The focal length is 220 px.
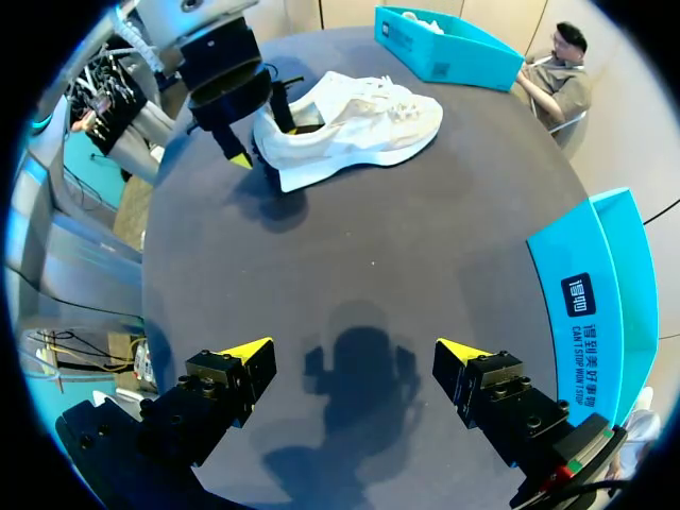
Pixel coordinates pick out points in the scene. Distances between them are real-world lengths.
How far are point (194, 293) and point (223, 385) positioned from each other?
27.1 centimetres

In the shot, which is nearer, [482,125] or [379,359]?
[379,359]

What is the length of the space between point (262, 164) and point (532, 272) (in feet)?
1.49

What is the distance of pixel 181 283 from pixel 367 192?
0.31 m

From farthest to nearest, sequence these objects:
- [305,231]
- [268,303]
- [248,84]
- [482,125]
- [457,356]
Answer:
[482,125] > [305,231] > [268,303] > [248,84] > [457,356]

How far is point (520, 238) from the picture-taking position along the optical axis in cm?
27.4

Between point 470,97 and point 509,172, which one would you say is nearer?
point 509,172

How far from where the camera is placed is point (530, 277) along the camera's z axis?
0.26 metres

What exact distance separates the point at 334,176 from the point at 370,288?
0.539ft

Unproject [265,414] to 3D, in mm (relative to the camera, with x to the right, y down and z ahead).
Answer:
(-115, 196, 219)

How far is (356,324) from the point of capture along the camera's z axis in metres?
0.25

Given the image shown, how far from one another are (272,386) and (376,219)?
9.82 inches

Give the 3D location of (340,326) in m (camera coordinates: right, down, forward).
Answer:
(-0.017, 0.075, 0.250)

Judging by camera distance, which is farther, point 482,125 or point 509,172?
point 482,125

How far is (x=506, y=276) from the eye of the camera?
10.25 inches

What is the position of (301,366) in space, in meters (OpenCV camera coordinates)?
(-0.064, 0.123, 0.237)

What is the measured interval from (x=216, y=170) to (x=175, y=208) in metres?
0.10

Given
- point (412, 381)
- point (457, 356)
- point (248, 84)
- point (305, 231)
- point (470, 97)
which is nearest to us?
point (457, 356)

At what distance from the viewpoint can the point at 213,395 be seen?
54mm

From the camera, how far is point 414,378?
0.759ft

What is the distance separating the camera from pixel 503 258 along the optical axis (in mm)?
267

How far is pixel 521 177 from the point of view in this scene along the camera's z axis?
1.000 ft

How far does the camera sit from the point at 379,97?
8.85 inches
